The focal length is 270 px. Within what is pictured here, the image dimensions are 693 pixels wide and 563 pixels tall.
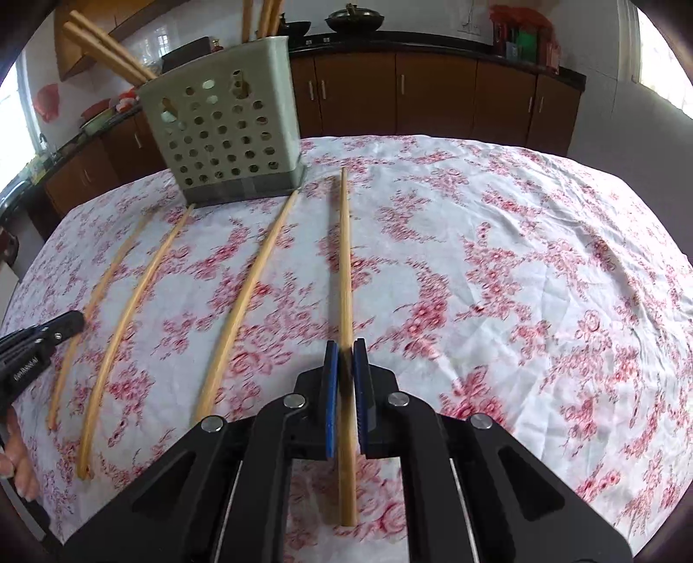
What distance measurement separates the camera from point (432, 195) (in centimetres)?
21.4

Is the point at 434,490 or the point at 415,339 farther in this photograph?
the point at 415,339

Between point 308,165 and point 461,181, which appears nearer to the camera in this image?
point 461,181

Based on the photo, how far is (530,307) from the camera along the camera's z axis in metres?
0.134

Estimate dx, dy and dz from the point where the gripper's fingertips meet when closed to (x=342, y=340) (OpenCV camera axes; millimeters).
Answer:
(-3, -7, 1)

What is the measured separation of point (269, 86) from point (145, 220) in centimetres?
20.4

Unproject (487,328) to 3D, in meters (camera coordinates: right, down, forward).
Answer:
(0.077, 0.026, 0.129)

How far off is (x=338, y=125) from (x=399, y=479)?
4.541ft

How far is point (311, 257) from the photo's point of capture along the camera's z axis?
0.566 ft

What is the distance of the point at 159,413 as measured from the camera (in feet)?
0.351

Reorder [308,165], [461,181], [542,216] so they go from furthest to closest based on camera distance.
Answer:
[308,165], [461,181], [542,216]

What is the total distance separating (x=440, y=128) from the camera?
3.776ft

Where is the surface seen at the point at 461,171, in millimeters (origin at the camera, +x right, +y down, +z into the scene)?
(120, -114, 243)

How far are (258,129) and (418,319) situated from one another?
0.591ft

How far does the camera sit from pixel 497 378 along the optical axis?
0.363 feet

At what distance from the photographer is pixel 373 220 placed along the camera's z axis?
19.4cm

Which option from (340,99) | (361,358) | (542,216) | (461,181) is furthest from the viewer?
(340,99)

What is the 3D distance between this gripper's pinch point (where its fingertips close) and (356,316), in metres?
0.023

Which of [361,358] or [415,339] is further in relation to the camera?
[415,339]

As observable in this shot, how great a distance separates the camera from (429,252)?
0.169 meters

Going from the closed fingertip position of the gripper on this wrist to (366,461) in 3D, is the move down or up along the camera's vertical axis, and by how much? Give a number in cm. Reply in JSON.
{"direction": "down", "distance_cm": 4.0}

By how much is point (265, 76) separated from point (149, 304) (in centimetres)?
18.4

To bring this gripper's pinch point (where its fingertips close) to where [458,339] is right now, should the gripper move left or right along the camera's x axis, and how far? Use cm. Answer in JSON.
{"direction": "right", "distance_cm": 5.7}

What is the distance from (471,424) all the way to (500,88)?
1521mm

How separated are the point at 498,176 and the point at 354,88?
3.669 ft

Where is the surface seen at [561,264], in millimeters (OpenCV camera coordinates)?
(162, -13, 153)

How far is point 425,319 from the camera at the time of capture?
0.137 m
